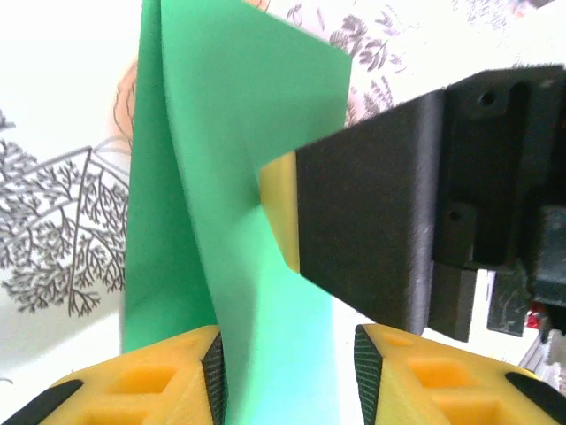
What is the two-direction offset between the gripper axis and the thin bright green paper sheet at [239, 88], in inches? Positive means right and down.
(-0.8, -2.3)

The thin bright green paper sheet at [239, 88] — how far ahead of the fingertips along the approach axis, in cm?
6.5

